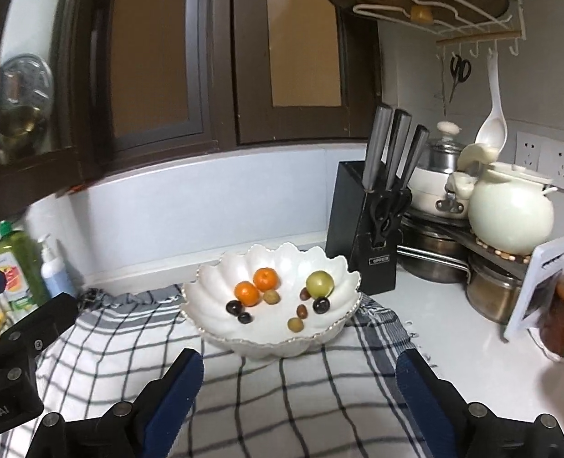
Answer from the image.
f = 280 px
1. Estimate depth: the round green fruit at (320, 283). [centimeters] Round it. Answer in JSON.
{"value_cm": 45}
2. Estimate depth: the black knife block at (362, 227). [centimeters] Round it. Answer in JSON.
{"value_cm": 44}
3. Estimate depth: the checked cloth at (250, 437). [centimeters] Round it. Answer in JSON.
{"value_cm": 24}
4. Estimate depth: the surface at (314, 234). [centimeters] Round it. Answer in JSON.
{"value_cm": 63}
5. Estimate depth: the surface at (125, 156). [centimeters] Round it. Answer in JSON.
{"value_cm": 60}
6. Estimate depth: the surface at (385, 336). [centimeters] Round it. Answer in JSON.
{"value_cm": 38}
